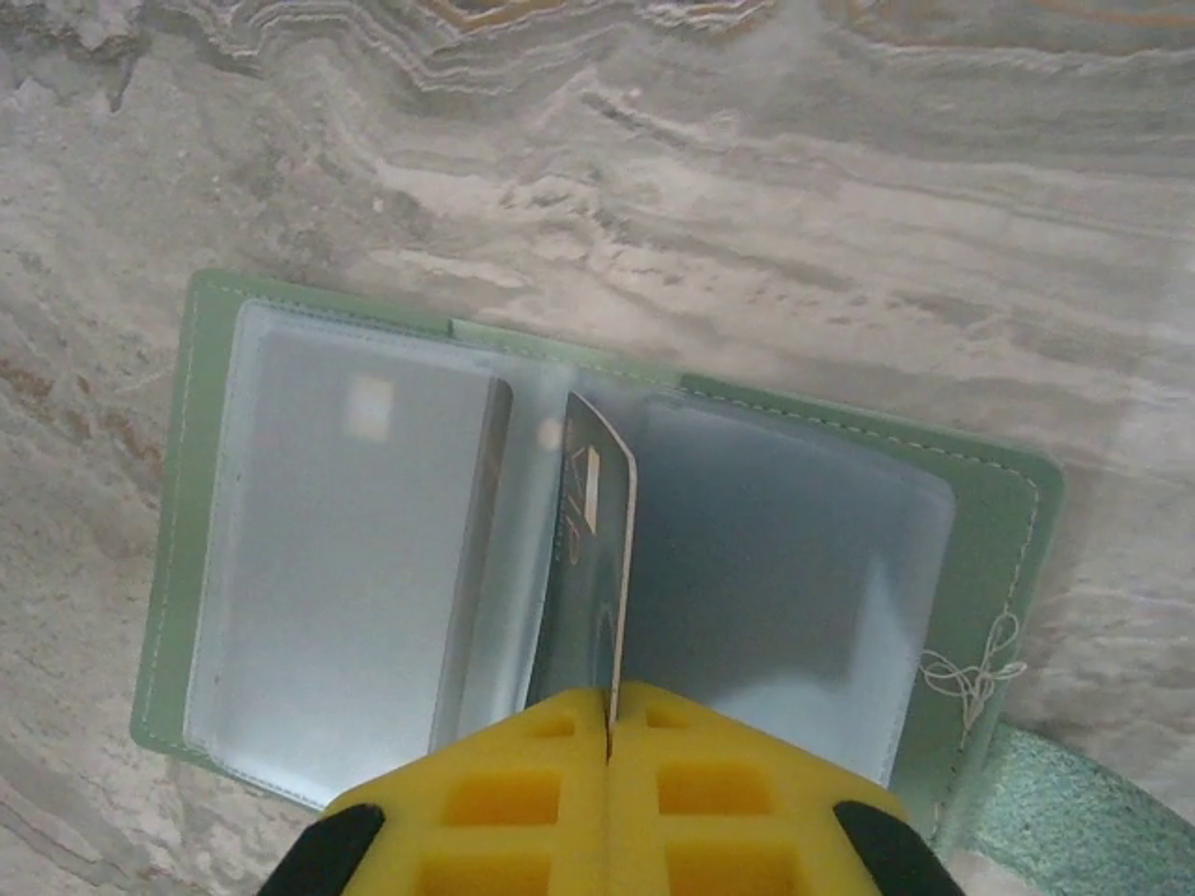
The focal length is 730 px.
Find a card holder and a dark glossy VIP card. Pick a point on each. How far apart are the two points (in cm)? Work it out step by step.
Card holder: at (828, 577), depth ≈ 11.4 cm
Dark glossy VIP card: at (579, 654), depth ≈ 11.3 cm
Gap in the image plane ≈ 4.0 cm
Depth gap = 11.4 − 11.3 = 0.1 cm
Distance = √(gap in the image plane² + depth gap²) = √(4.0² + 0.1²) = 4.0 cm
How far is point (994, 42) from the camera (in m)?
0.105
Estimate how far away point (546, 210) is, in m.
0.129
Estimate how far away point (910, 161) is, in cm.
11.0
